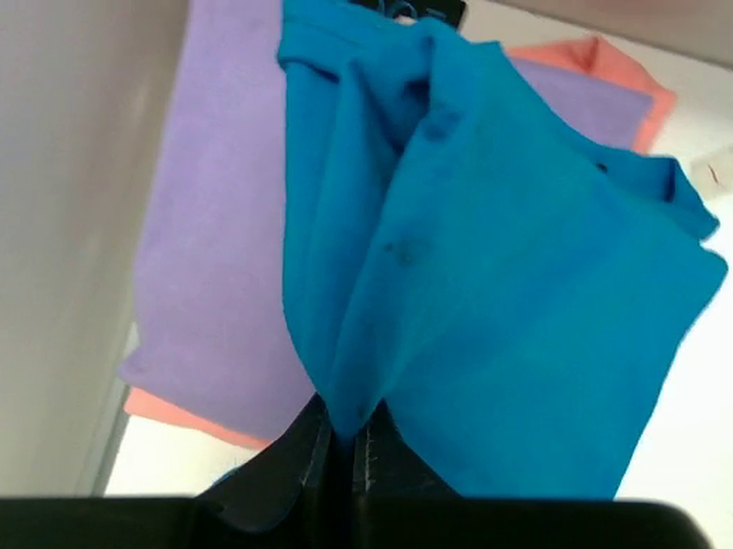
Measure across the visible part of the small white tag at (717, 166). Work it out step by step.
Real size ≈ 2.3 cm
Edges: (712, 151), (727, 193)
Apparent size = √((727 - 712)² + (193 - 151)²) = 45 px
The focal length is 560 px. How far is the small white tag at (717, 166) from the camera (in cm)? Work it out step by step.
Distance from the camera = focal length · real size / apparent size = 560 · 2.3 / 45 = 28.6 cm
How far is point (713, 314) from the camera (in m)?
0.28
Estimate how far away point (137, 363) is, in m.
0.33
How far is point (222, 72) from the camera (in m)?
0.31
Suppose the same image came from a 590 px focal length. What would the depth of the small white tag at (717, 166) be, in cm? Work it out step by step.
Distance from the camera = focal length · real size / apparent size = 590 · 2.3 / 45 = 30.2 cm
